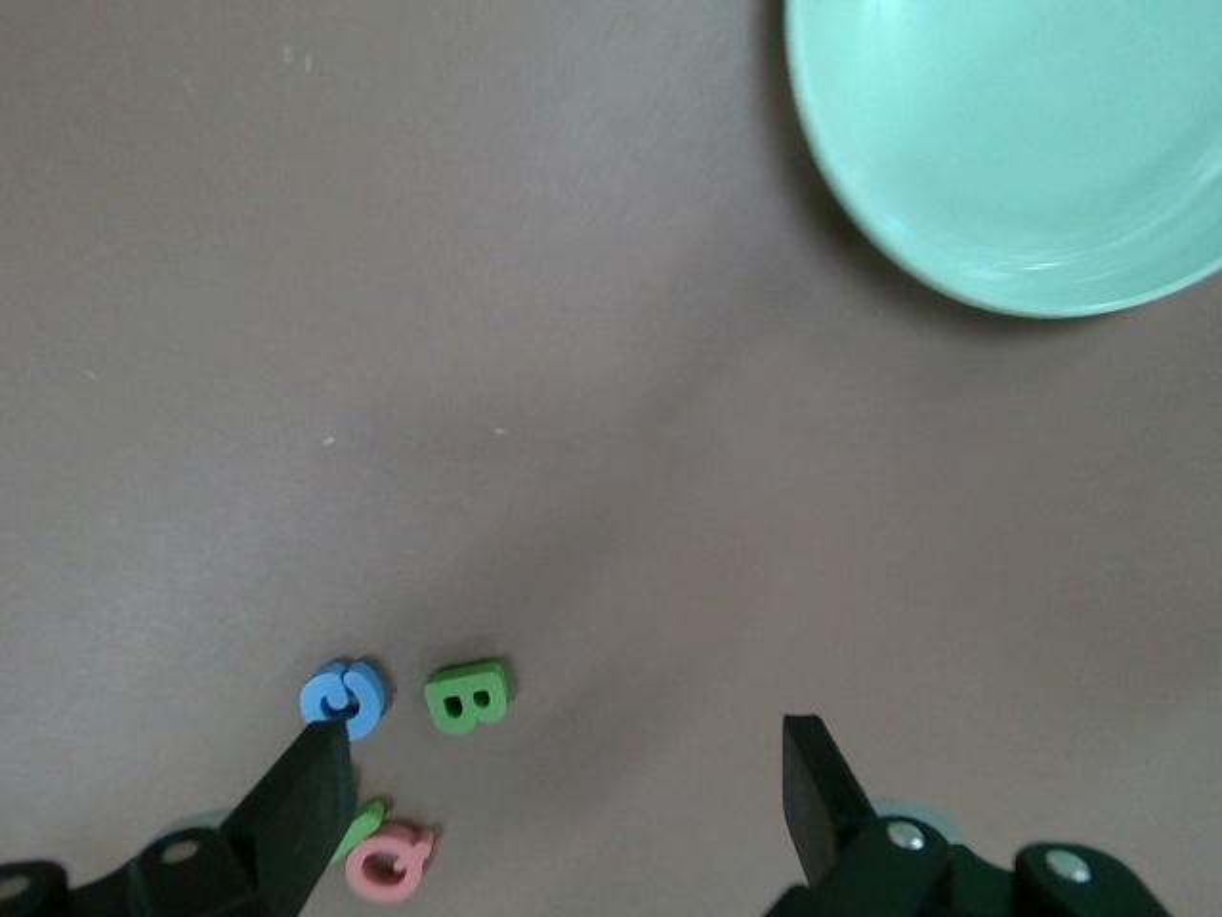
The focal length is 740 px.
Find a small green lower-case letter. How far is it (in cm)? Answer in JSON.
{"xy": [468, 696], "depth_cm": 29.5}
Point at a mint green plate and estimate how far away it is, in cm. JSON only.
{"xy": [1024, 148], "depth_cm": 26.2}
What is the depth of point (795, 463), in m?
0.29
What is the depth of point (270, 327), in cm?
26.7
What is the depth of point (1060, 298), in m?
0.26
